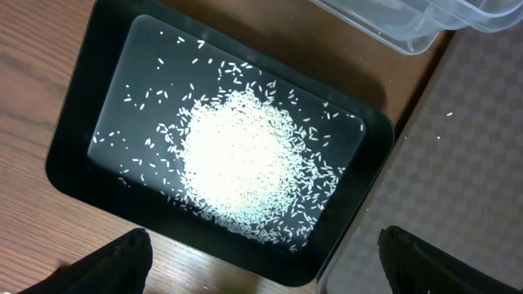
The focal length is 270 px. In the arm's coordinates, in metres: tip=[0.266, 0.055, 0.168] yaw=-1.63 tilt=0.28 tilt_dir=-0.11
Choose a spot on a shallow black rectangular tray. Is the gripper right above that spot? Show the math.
Shallow black rectangular tray: at (291, 269)
Going straight down, the gripper lands at: (260, 149)
Gap right in the picture ≈ 0.034 m
Gap up in the picture ≈ -0.124 m
Picture right, in the arm's axes = (cos(yaw), sin(yaw)) = (cos(-1.63), sin(-1.63)) = (-0.059, -0.998)
Picture up, in the arm's axes = (-sin(yaw), cos(yaw)) = (0.998, -0.059)
Move = gap right × picture right + gap up × picture up = 0.034 × (-0.059, -0.998) + (-0.124) × (0.998, -0.059) = (-0.126, -0.027) m
Goal = tip + move = (0.266, 0.055) + (-0.126, -0.027) = (0.140, 0.028) m
Length of the move = √((-0.126)² + (-0.027)²) = 0.129 m
Lined up (within 0.02 m)? 0.129 ≥ 0.02, so no
